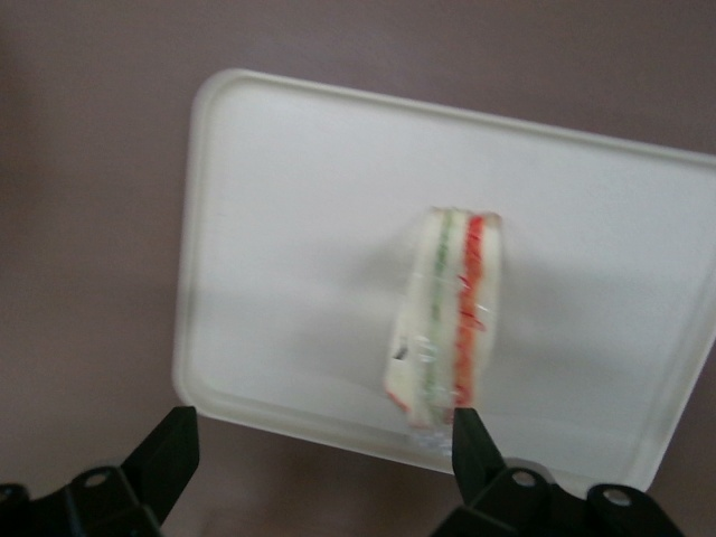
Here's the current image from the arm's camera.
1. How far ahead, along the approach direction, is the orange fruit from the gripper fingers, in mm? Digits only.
not in view
2. Can you see a sandwich? (yes/no)
yes
3. How far is the tray near x=279, y=224 beyond where the jaws currently end, along the gripper axis, in mm? Digits only.
168
